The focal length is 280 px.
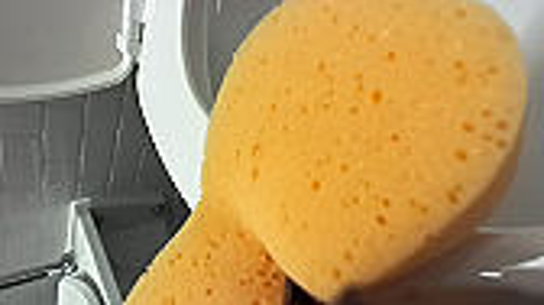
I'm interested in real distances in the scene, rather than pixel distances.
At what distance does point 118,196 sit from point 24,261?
31.9cm

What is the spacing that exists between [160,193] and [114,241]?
207 millimetres

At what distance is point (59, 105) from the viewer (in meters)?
0.635

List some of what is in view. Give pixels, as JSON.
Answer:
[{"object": "sponge", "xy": [357, 154]}]

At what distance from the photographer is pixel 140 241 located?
967mm

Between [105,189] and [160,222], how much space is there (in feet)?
0.852

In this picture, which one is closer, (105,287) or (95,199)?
(105,287)

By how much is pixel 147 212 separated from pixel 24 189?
353mm

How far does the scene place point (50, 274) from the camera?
823 millimetres

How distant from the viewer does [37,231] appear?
808mm

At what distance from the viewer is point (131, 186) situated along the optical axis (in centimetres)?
90.9

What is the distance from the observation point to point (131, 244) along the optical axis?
94.3 centimetres

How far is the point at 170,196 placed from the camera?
1043 millimetres

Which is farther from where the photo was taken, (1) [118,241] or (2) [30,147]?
(1) [118,241]

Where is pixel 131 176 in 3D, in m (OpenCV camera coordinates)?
(-0.416, 0.068, 0.883)

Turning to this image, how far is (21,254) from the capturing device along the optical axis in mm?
821

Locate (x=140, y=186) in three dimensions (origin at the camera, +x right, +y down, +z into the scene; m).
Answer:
(-0.407, 0.104, 0.931)
